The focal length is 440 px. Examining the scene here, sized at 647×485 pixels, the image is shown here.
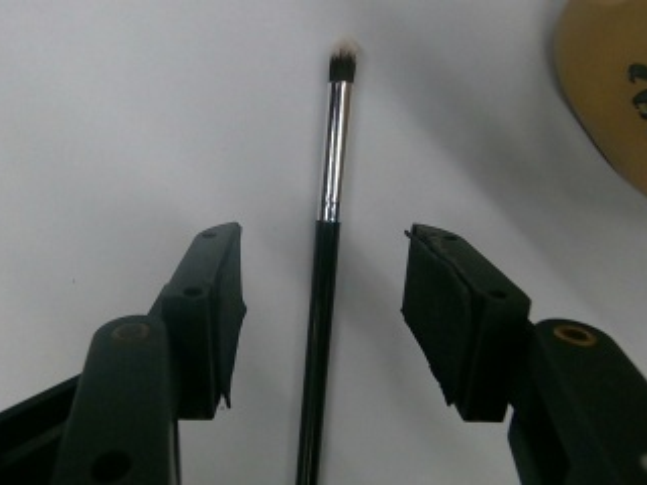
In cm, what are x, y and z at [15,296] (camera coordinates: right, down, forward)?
(-10.5, 1.8, 14.0)

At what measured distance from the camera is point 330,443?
0.148 meters

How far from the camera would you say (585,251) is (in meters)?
0.141

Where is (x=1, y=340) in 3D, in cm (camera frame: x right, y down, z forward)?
(-11.1, 3.4, 14.2)

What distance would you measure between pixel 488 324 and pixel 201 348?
1.87 inches

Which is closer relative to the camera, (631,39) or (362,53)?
(631,39)

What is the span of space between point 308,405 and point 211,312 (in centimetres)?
8.1

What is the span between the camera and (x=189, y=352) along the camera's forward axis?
7.1 cm

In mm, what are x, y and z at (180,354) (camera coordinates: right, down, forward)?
(-24, 19, 71)

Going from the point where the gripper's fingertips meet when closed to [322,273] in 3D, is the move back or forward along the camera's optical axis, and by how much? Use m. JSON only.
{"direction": "forward", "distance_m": 0.024}

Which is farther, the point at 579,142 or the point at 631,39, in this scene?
the point at 579,142

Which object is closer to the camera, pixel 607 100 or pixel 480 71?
pixel 607 100

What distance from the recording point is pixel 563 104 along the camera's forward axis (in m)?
0.135

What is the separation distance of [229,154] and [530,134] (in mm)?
91

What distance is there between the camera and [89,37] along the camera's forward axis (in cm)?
13.0

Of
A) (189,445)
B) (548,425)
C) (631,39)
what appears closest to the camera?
(548,425)

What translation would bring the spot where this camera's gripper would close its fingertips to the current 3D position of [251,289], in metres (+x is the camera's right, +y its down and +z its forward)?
(-0.023, 0.009, 0.028)

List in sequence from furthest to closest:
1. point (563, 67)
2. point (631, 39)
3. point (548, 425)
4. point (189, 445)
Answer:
point (189, 445), point (563, 67), point (631, 39), point (548, 425)

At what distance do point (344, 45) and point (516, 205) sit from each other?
0.071 meters

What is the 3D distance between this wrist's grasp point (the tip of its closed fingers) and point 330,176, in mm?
36

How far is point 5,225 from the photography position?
13.7 centimetres

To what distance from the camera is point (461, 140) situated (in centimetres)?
13.6

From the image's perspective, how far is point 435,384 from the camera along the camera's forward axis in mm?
146

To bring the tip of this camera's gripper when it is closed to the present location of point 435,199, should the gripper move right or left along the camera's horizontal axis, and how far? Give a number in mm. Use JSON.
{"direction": "right", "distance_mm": 35}

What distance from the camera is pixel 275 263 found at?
140 millimetres

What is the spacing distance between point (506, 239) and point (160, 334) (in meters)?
0.111

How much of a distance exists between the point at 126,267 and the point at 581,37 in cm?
14.4
